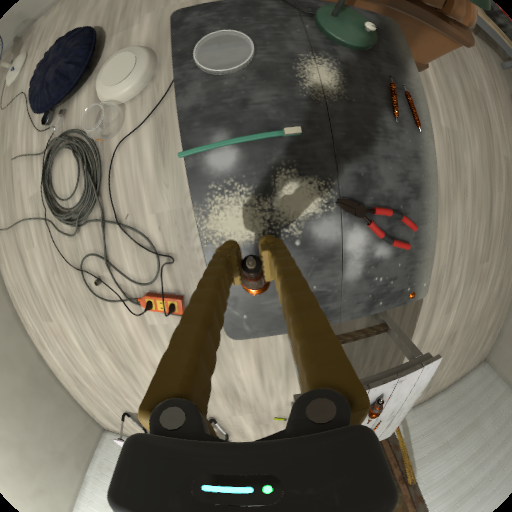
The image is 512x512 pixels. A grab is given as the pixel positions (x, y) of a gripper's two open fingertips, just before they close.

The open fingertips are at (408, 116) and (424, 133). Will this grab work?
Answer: No

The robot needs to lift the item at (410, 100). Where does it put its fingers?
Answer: [[401, 107], [419, 110]]

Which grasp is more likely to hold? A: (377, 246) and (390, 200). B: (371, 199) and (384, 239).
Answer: A

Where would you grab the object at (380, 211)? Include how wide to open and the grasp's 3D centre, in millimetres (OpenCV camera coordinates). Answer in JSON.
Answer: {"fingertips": [[371, 240], [385, 199]], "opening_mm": 77, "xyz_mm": [210, -61, 314]}

